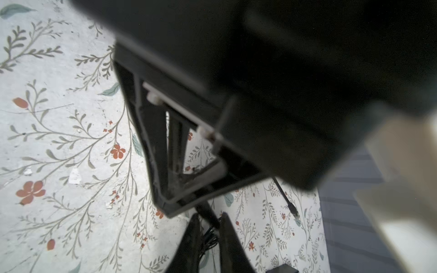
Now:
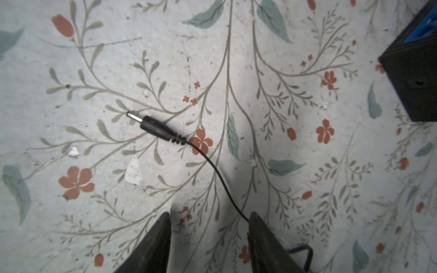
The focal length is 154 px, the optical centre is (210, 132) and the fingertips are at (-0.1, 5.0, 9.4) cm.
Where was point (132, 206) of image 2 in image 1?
[75, 198]
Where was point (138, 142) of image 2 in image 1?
[76, 158]
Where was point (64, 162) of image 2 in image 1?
[21, 180]
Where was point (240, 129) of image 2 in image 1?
[140, 140]
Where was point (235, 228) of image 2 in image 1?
[150, 197]
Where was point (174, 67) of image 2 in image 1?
[95, 115]
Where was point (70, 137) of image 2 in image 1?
[26, 163]
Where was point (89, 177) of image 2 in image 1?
[41, 186]
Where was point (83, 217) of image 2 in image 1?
[36, 214]
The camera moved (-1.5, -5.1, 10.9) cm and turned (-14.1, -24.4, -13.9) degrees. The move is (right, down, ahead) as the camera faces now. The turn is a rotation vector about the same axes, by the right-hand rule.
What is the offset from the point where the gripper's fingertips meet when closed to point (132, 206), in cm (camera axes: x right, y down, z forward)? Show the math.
In image 1: (75, 198)
Lens distortion: small
With the camera's turn undone = (75, 198) rotated by (14.1, 24.4, 13.9) degrees = (162, 129)
Parallax in y = 129 - 206 = -77 px
Pixels from centre = 129 - 132 = -3 px
Depth = (focal length × move down - pixels from centre × move ahead) / parallax = (154 × (-5.1) - (-3) × 10.9) / (-77) = (-785.4 - (-32.7)) / (-77) = -752.7 / (-77) = 9.8 cm
Right of the camera ≈ -5.0 cm
Down from the camera ≈ 4.4 cm
From the fingertips = (right, down, depth) - fingertips = (-5.0, 4.4, 9.8) - (-0.1, 5.0, 9.4) = (-4.9, -0.6, 0.4) cm
Between the fingers? maybe
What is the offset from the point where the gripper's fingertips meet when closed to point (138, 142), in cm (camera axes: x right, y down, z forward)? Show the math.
In image 1: (76, 158)
Lens distortion: small
With the camera's turn undone = (76, 158) rotated by (14.1, 24.4, 13.9) degrees = (165, 99)
Parallax in y = 99 - 142 = -43 px
Pixels from centre = 99 - 132 = -33 px
Depth = (focal length × move down - pixels from centre × move ahead) / parallax = (154 × (-5.1) - (-33) × 10.9) / (-43) = (-785.4 - (-359.7)) / (-43) = -425.7 / (-43) = 9.9 cm
Right of the camera = (x - centre x) × depth / focal length = (138 - 210) × 9.9 / 154 = -4.6 cm
Down from the camera = (y - centre y) × depth / focal length = (142 - 132) × 9.9 / 154 = 0.6 cm
From the fingertips = (right, down, depth) - fingertips = (-4.6, 0.6, 9.9) - (-0.1, 5.0, 9.4) = (-4.5, -4.4, 0.5) cm
Between the fingers? no
